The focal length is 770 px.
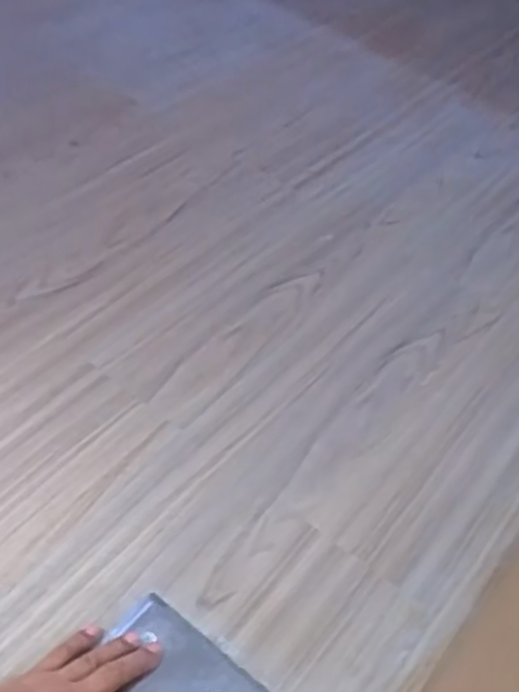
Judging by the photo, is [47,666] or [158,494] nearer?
[47,666]

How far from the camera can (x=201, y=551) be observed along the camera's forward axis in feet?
2.34

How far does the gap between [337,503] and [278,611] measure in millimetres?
136

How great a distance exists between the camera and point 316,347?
92.3cm

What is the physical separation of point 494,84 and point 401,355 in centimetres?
75.0

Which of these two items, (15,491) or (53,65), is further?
(53,65)

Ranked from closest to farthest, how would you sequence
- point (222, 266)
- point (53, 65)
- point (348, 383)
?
point (348, 383), point (222, 266), point (53, 65)

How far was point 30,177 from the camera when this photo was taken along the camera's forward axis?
41.65 inches

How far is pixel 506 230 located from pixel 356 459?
50.0 cm

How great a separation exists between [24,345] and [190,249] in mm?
259

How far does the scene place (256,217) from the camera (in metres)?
1.07

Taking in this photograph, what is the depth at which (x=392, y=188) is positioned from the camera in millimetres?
1150

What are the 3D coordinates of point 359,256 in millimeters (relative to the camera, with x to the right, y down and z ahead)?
(134, -120, 1057)

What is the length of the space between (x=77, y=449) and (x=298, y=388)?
259 mm

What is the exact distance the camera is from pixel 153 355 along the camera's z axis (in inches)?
34.25

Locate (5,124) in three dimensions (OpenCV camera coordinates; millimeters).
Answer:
(-384, -333, 1151)

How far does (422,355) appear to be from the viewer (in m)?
0.93

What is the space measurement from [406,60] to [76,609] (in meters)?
1.12

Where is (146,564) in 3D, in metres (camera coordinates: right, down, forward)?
(-0.106, 0.203, 0.694)

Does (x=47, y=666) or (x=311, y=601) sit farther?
(x=311, y=601)

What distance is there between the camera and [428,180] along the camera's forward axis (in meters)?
1.18

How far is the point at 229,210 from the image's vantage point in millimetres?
1061

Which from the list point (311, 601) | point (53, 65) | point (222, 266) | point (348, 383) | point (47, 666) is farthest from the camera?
point (53, 65)
